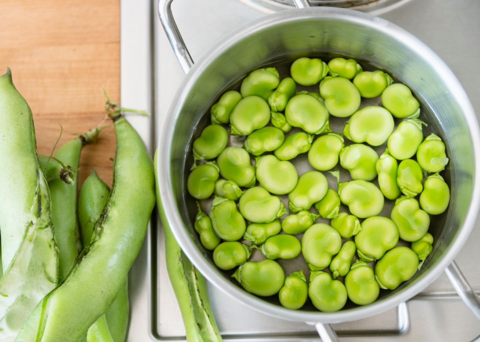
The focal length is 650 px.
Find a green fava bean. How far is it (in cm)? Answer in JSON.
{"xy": [261, 277], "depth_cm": 33.6}
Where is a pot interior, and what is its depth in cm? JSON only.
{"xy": [328, 46], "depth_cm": 34.9}
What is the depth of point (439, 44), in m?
0.359
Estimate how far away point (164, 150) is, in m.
0.312
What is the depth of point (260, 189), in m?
0.351
